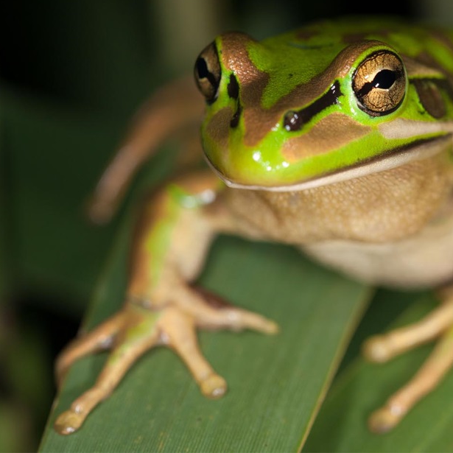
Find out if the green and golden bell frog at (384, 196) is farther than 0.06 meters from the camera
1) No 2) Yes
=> 2
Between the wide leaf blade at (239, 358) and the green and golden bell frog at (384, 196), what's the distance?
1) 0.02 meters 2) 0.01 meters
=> 1
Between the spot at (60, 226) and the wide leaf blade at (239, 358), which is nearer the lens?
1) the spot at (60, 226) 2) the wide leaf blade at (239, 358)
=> 2
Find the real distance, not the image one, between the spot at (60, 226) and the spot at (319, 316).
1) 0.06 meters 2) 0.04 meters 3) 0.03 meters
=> 2
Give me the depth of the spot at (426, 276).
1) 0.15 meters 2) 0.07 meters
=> 1
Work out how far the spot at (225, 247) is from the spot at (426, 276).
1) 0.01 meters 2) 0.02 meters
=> 2
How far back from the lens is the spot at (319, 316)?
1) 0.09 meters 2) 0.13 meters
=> 2
